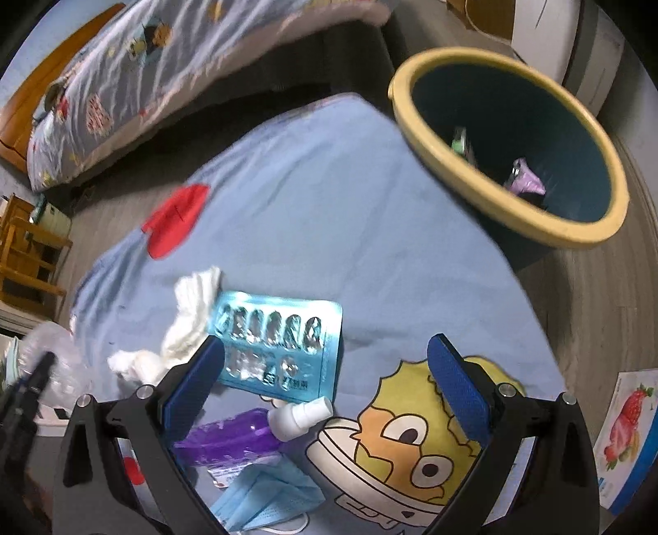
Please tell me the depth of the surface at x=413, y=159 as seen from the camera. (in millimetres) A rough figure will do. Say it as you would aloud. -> one hundred seventy-four millimetres
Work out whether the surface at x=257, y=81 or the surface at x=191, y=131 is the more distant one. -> the surface at x=191, y=131
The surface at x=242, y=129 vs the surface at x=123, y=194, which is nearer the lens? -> the surface at x=242, y=129
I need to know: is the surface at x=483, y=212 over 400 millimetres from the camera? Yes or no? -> no
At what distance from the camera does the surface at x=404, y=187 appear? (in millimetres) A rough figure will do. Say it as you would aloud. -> one hundred seventy-two millimetres
